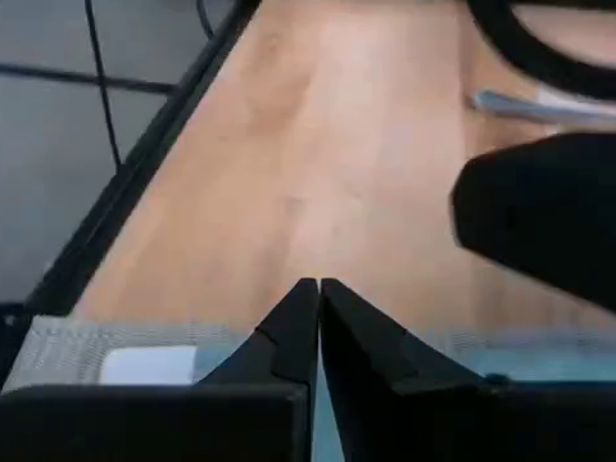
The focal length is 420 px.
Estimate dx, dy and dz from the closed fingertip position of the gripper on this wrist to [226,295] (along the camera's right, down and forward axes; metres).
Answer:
(-0.042, 0.010, 0.073)

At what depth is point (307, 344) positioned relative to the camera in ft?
0.23

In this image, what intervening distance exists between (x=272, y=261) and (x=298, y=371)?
0.429ft

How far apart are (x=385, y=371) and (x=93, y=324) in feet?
0.48

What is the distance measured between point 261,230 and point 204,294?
42 millimetres

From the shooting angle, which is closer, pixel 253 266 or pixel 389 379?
pixel 389 379

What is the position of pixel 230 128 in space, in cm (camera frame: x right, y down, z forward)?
(-4.8, -6.2, 25.2)

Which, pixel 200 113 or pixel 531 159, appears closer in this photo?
pixel 531 159

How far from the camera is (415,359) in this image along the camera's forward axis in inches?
2.55

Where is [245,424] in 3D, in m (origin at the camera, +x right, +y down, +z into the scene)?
(-0.005, 0.016, 0.033)

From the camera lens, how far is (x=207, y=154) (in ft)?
0.78

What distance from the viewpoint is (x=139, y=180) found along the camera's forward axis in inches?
8.71

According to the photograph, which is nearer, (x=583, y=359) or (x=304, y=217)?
(x=583, y=359)

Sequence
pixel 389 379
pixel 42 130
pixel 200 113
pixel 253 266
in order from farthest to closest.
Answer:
pixel 42 130 > pixel 200 113 > pixel 253 266 > pixel 389 379

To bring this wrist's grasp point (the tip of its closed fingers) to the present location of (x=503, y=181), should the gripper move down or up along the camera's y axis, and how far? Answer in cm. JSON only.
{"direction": "up", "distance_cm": 3.1}

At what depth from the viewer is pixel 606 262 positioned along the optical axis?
84mm

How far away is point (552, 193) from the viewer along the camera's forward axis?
0.302 ft

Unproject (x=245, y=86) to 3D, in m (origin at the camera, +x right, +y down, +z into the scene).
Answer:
(-0.043, -0.099, 0.283)

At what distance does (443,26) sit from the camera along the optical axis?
0.35 meters

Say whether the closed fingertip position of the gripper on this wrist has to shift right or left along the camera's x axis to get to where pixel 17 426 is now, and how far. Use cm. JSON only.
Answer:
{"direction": "left", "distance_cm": 2.9}

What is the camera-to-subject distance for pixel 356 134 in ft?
0.83

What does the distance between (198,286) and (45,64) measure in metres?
1.66

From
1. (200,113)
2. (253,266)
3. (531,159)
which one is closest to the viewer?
(531,159)

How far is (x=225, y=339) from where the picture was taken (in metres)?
0.17

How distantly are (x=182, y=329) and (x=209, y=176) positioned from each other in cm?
9.0

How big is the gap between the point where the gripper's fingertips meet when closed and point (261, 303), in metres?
0.08

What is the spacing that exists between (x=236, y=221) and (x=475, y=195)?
0.12m
